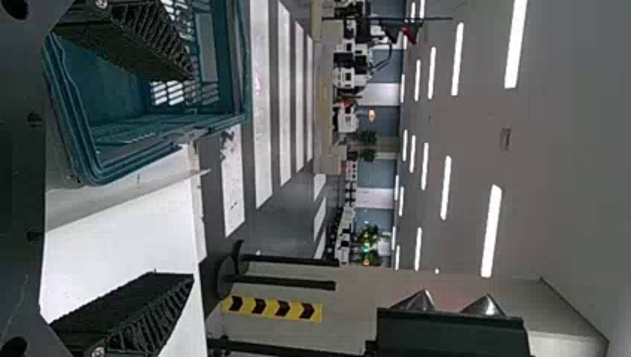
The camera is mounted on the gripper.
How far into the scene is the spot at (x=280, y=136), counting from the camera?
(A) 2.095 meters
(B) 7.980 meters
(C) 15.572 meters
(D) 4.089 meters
D
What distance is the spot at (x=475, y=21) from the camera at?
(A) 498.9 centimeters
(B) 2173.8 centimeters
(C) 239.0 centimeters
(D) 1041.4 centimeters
A
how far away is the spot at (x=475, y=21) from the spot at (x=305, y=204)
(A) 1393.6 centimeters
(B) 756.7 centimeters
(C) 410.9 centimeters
C
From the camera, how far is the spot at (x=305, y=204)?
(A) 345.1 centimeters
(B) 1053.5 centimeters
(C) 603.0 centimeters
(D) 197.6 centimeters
C
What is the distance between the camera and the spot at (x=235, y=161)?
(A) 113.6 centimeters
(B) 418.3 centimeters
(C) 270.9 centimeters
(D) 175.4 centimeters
C
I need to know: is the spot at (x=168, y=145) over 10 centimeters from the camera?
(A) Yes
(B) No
A
